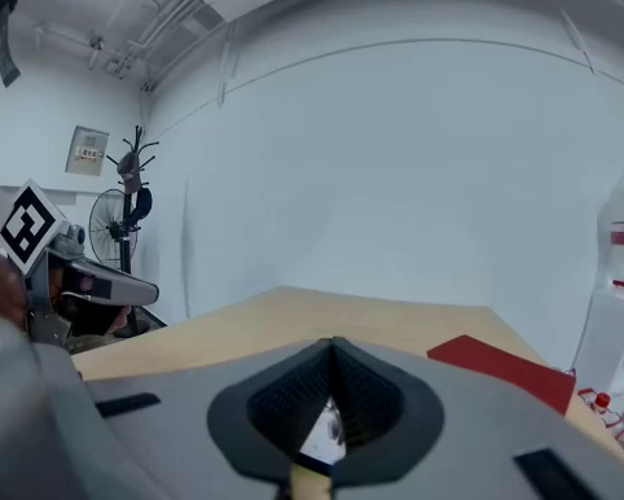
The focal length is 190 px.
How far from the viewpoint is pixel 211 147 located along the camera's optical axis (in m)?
1.288

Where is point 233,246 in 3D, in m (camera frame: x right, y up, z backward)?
(-0.495, 0.019, -1.205)

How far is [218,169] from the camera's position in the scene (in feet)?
4.112

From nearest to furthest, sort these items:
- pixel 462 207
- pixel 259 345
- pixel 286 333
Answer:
pixel 259 345 → pixel 286 333 → pixel 462 207

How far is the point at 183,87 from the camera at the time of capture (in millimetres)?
1543

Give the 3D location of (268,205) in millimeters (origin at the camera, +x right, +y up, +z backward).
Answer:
(-243, 247, -1065)

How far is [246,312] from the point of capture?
67.0 cm

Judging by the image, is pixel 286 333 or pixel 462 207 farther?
pixel 462 207

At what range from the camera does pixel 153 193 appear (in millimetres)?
1750

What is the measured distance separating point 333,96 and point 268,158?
1.617 ft

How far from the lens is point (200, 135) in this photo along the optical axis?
53.60 inches

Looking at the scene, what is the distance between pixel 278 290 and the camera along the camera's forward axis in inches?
37.22

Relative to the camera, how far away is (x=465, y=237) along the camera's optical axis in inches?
25.50

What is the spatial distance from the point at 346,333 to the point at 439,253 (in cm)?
58.5

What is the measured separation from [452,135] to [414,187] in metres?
0.294

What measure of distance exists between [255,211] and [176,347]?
2.746 feet

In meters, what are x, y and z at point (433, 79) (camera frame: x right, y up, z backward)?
(0.552, 0.807, -0.632)

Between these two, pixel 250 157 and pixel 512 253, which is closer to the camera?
pixel 512 253

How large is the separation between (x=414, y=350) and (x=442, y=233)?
1.937 ft

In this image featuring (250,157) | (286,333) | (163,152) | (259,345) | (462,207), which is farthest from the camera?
(163,152)

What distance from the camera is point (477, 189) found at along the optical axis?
612 millimetres

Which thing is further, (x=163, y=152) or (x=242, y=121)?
(x=163, y=152)

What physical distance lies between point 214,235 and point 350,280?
973mm
